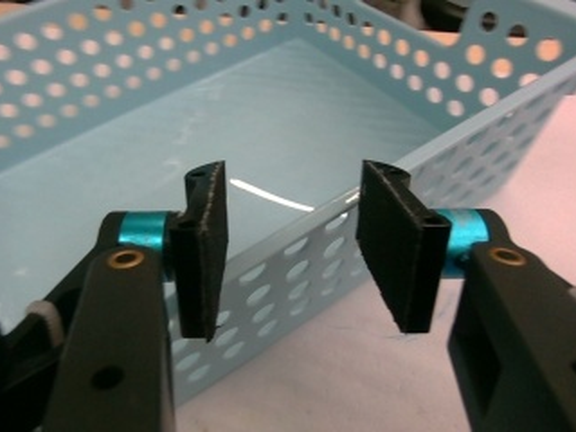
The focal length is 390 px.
<question>More than 0.04 m between the camera and the spot at pixel [488, 236]? Answer in JSON.</question>
<answer>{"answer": true}</answer>
<question>What depth does the camera see the spot at pixel [96, 378] at, in m? Answer in JSON.</question>
<answer>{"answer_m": 0.047}</answer>
<question>Between the spot at pixel [209, 211] and the spot at pixel [164, 153], which is further from where the shot was taken? Answer in JSON.</question>
<answer>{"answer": "spot at pixel [164, 153]"}</answer>
